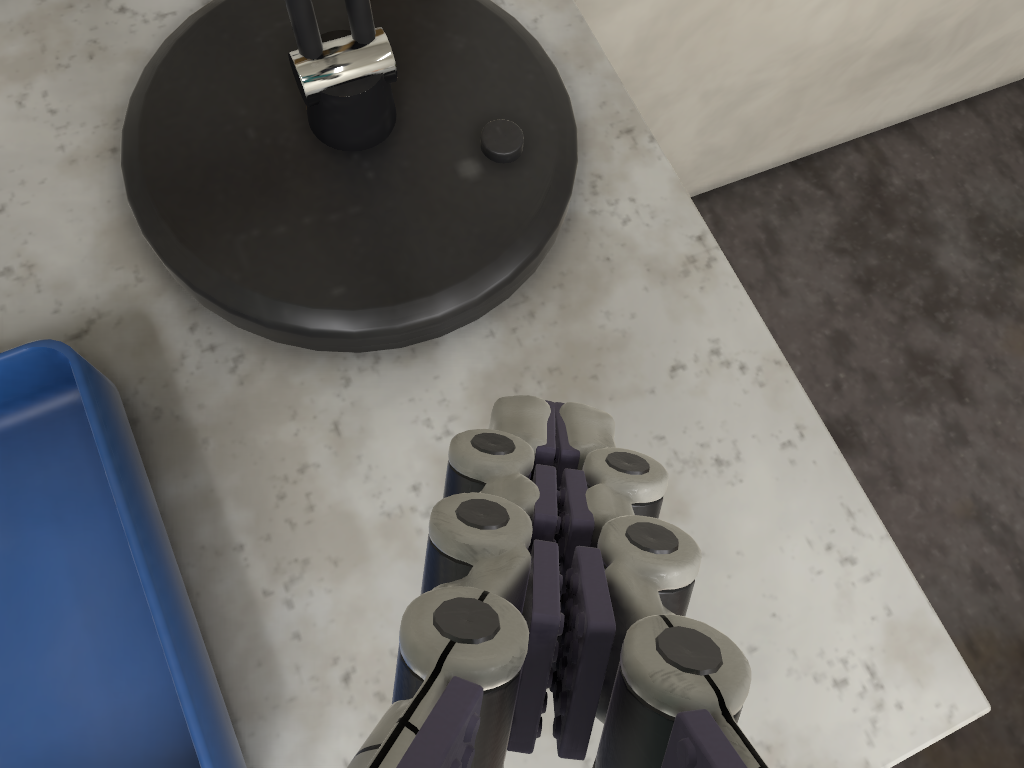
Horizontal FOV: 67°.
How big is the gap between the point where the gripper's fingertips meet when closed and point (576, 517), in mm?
32

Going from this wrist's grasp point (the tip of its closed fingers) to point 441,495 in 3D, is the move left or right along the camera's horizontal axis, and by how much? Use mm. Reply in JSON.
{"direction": "left", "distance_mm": 30}

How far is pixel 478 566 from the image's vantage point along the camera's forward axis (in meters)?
0.10

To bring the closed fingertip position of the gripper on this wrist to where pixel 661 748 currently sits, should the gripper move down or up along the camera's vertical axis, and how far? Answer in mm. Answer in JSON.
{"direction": "down", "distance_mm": 21}

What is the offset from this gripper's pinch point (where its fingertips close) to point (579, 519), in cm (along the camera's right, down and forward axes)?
(0.3, 0.1, -3.2)

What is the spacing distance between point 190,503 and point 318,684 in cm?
7.2

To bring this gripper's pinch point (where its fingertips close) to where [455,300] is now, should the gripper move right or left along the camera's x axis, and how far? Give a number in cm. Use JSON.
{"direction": "left", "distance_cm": 2.6}

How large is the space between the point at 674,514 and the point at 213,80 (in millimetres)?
229

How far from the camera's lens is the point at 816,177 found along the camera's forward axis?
4.332 ft

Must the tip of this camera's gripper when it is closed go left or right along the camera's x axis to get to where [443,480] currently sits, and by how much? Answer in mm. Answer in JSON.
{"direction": "left", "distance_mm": 30}

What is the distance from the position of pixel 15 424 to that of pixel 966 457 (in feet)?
4.09

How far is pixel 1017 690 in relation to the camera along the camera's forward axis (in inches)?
41.30

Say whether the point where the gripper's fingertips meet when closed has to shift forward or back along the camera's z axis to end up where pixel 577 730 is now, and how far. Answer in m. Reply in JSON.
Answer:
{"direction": "back", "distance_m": 0.049}

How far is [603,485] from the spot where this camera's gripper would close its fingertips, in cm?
2.3

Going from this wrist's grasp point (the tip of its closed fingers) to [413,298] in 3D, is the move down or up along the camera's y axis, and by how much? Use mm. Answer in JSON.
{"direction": "up", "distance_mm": 49}

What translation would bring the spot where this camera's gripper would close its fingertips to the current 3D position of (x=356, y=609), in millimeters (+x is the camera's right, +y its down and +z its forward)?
(-56, 52, 95)

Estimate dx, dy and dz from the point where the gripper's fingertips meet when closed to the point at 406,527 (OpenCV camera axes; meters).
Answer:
(-0.042, 0.028, 0.105)

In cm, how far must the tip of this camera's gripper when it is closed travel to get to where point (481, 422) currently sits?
12.1

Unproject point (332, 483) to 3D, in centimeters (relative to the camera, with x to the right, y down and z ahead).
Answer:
(-6.0, 3.3, 25.7)

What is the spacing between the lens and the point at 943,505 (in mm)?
1133
